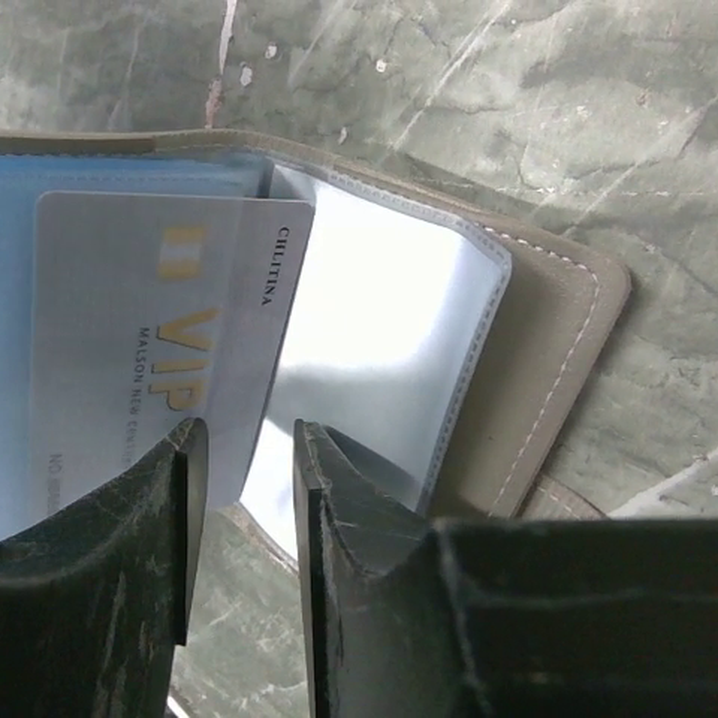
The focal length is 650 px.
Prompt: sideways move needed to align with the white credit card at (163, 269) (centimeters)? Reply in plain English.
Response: The side-to-side move that centers the gripper on the white credit card is 1.6 centimeters to the left.

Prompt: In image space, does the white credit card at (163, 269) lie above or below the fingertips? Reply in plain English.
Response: In the picture, the white credit card at (163, 269) is above the fingertips.

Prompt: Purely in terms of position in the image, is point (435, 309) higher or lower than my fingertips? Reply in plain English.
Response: In the image, point (435, 309) appears higher than the fingertips.

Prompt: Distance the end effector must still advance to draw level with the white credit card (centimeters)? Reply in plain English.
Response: Counting only the direction the gripper points, the white credit card is ahead of the jaw tips by 1.2 centimeters.

